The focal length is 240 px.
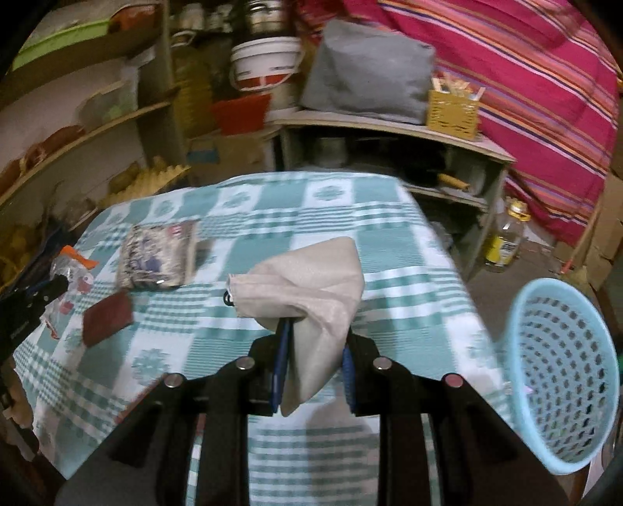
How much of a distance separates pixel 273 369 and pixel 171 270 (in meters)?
0.233

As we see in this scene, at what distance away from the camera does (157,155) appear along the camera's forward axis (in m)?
0.747

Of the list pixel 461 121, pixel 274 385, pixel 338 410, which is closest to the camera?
pixel 274 385

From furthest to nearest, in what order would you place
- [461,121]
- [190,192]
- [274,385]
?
1. [461,121]
2. [190,192]
3. [274,385]

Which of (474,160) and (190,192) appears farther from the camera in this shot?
(474,160)

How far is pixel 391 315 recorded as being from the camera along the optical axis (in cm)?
21.2

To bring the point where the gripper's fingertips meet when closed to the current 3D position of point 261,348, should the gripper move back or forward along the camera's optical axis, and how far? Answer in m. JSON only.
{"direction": "back", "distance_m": 0.040}

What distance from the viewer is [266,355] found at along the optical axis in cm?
8.4

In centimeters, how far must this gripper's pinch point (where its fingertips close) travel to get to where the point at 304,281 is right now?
2.3

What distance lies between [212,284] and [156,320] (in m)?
0.080

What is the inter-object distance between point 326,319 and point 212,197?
377 mm

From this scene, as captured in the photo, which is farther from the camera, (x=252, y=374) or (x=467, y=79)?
(x=467, y=79)

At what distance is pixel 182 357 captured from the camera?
0.606ft

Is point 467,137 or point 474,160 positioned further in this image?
point 474,160

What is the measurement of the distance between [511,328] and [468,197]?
665mm

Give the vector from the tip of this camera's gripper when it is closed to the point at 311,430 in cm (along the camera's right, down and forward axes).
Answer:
(-0.2, 9.0, 1.0)

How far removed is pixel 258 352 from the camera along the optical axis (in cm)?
8.6

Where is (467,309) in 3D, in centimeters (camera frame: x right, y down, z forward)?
(15.7, 5.5, 20.2)

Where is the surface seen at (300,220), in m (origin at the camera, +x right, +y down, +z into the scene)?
(-0.017, -0.050, 0.342)

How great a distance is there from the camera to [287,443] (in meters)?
0.131

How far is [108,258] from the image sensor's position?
0.990 ft

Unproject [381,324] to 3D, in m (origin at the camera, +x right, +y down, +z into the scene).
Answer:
(0.063, 0.063, 0.206)

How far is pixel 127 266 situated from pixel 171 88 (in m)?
0.693

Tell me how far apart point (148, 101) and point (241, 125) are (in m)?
0.391

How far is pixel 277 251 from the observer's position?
0.293m

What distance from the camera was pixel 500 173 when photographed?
1.760 feet

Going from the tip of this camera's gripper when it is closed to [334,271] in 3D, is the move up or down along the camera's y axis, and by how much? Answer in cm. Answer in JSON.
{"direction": "up", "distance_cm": 2.7}
